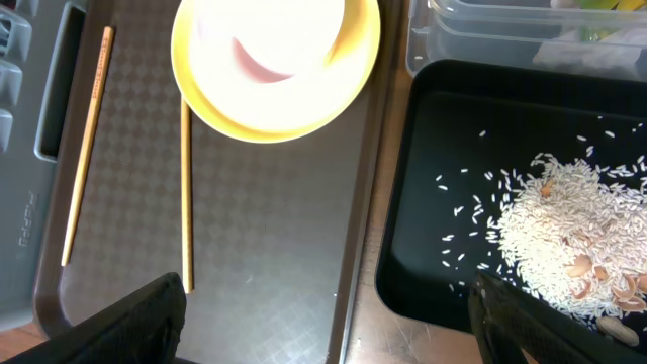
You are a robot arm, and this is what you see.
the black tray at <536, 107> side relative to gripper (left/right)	right
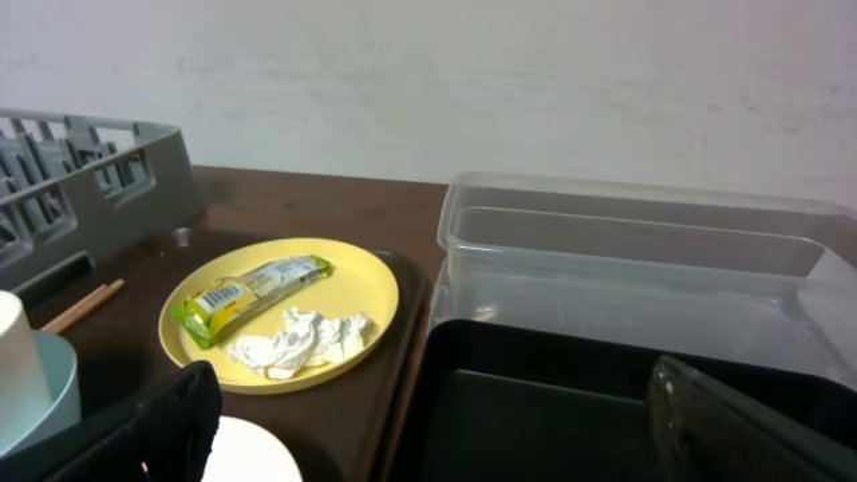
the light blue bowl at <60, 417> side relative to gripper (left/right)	left
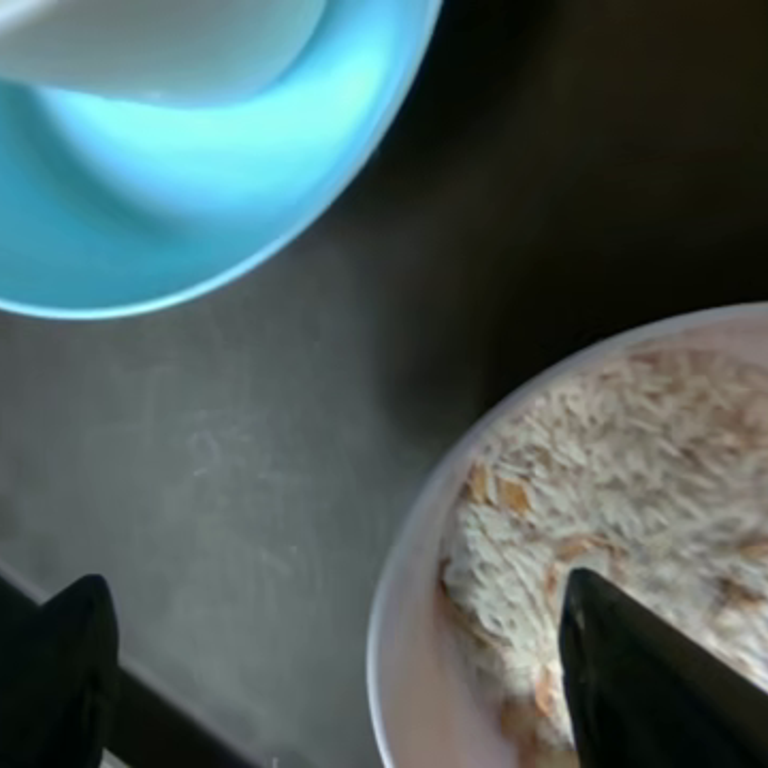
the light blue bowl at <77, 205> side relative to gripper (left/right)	left
